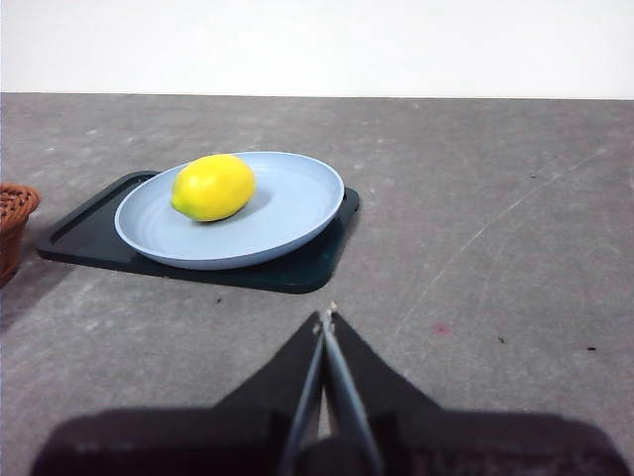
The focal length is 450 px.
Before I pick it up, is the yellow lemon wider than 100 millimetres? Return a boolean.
false
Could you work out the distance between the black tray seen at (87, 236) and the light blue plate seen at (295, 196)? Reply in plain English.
Going straight from the black tray seen at (87, 236) to the light blue plate seen at (295, 196) covers 192 millimetres.
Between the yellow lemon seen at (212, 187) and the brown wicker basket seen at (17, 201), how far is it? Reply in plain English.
The Euclidean distance from the brown wicker basket seen at (17, 201) to the yellow lemon seen at (212, 187) measures 146 millimetres.
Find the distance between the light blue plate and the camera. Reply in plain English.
Measured from the camera, the light blue plate is 433 millimetres away.
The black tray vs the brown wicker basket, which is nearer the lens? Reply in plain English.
Of the black tray and the brown wicker basket, the camera is closer to the brown wicker basket.
